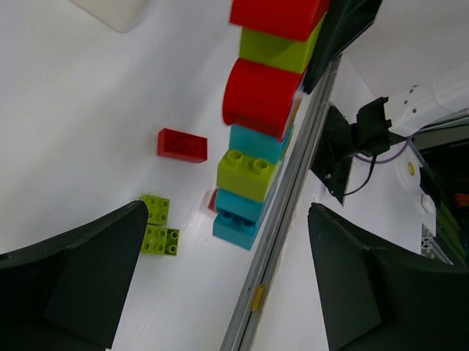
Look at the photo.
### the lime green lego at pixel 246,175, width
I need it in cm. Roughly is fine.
3 cm

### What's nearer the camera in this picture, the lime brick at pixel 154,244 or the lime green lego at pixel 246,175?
The lime green lego

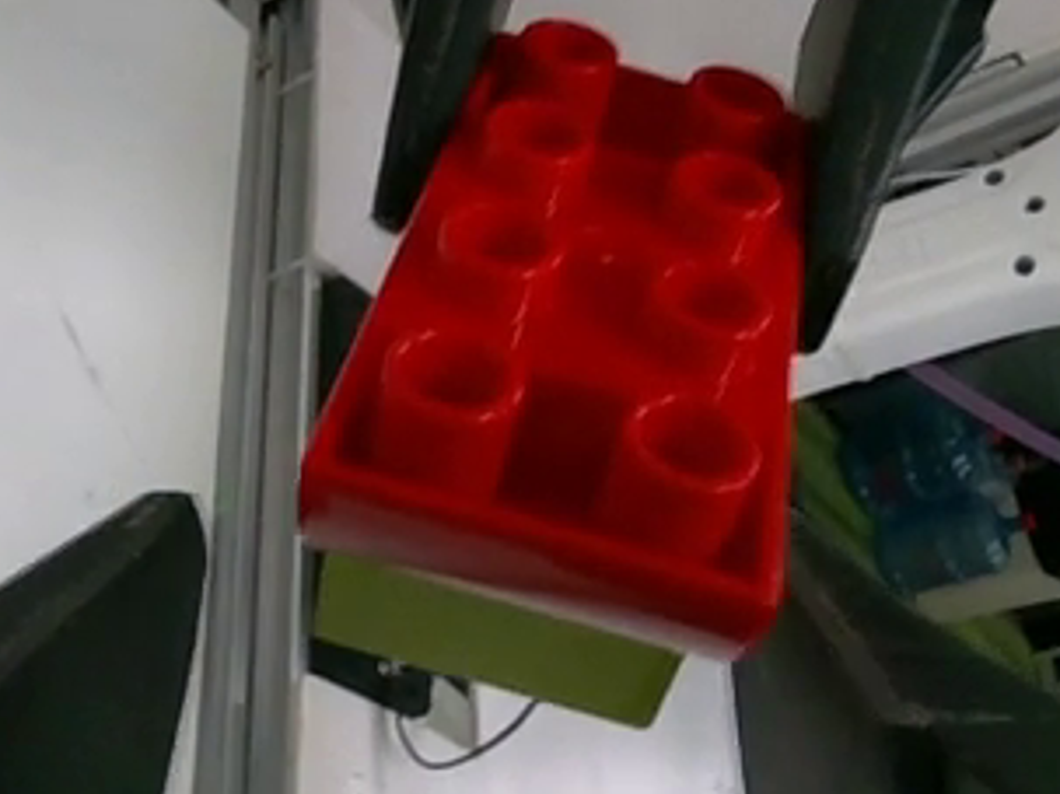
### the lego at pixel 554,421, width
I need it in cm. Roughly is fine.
3 cm

